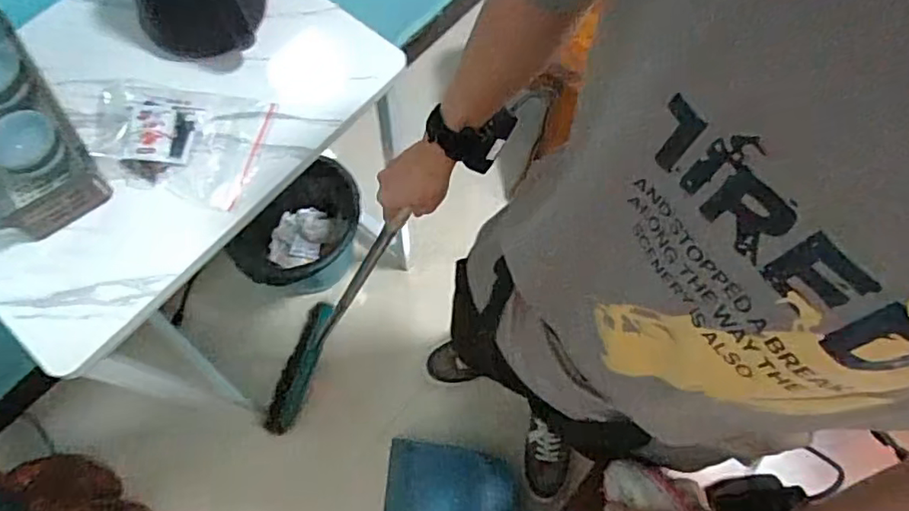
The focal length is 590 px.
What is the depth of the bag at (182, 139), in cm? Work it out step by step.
Edges: (91, 126), (259, 156)
Real span ~ 19.2 cm
Span in pixels = sqrt((259 - 91)**2 + (156 - 126)**2) = 171 px
Depth = focal length * real span / span in pixels = 590 * 19.2 / 171 = 66.2 cm
